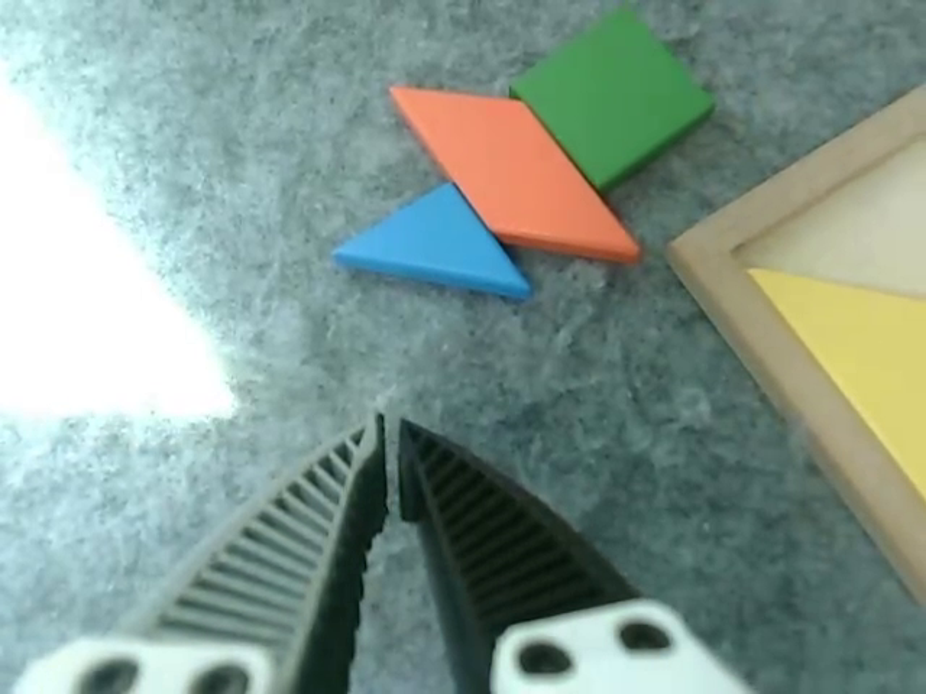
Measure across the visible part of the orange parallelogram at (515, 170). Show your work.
Physical size: about 2.3 cm
Edge pixels: (472, 206), (554, 140)
Apparent size = sqrt((554 - 472)^2 + (206 - 140)^2) = 105 px
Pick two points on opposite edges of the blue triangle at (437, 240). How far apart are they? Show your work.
Physical size: about 2.3 cm
Edge pixels: (430, 283), (449, 182)
Apparent size = sqrt((449 - 430)^2 + (283 - 182)^2) = 103 px
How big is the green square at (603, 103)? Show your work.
Physical size: about 3.2 cm
Edge pixels: (559, 143), (666, 47)
Apparent size = sqrt((666 - 559)^2 + (143 - 47)^2) = 144 px
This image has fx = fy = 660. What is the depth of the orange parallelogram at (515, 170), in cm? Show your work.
Distance = focal length * physical size / apparent size = 660 * 2.3 / 105 = 14.5 cm
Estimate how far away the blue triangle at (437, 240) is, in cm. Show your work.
Distance = focal length * physical size / apparent size = 660 * 2.3 / 103 = 14.7 cm
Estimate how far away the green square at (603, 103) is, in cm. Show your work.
Distance = focal length * physical size / apparent size = 660 * 3.2 / 144 = 14.7 cm
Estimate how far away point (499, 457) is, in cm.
13.7
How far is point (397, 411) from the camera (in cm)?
13.9
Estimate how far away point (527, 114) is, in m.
0.15
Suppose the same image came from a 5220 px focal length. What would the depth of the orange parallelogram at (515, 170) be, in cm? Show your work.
Distance = focal length * physical size / apparent size = 5220 * 2.3 / 105 = 114.3 cm
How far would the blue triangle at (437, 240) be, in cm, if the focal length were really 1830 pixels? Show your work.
Distance = focal length * physical size / apparent size = 1830 * 2.3 / 103 = 40.9 cm
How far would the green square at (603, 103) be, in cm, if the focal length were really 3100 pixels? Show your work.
Distance = focal length * physical size / apparent size = 3100 * 3.2 / 144 = 68.9 cm
